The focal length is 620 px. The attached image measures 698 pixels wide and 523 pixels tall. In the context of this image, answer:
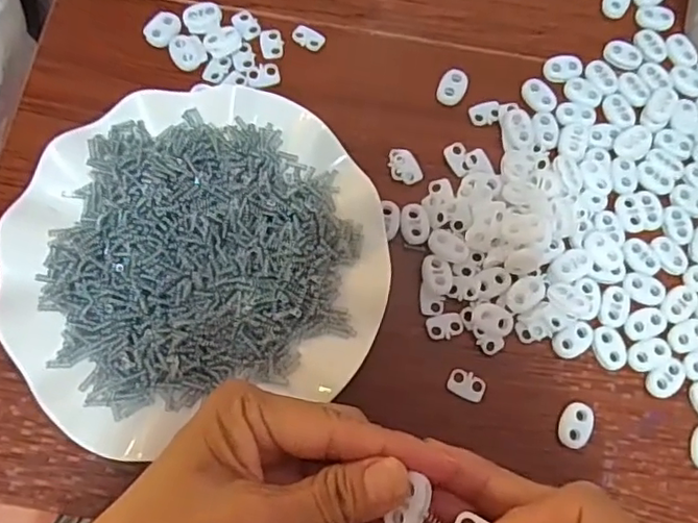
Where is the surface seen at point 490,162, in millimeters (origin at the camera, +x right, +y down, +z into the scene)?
(80, -56, 346)

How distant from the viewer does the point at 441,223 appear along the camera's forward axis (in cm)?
33.3

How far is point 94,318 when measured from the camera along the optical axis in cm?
29.8

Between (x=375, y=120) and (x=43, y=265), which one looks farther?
(x=375, y=120)

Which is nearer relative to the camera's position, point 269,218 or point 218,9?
point 269,218

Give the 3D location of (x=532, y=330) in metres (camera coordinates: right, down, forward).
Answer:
(0.096, 0.036, 0.321)

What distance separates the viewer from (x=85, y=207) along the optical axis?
1.043ft

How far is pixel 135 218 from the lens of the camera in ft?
1.023

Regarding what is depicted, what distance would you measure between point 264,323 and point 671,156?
0.246 metres

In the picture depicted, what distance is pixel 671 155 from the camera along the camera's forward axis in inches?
13.77

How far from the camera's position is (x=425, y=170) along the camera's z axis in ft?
1.131

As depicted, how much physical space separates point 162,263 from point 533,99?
227 mm

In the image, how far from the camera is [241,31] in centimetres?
36.3

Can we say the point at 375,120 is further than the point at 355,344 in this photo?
Yes

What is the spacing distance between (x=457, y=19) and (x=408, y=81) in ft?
0.177

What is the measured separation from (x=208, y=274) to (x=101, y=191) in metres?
0.070

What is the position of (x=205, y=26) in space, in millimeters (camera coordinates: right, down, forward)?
(-84, -138, 361)

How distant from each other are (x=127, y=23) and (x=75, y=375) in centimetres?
20.5

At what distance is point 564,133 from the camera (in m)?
0.351

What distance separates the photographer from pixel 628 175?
34.6cm

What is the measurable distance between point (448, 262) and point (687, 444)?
0.496 ft
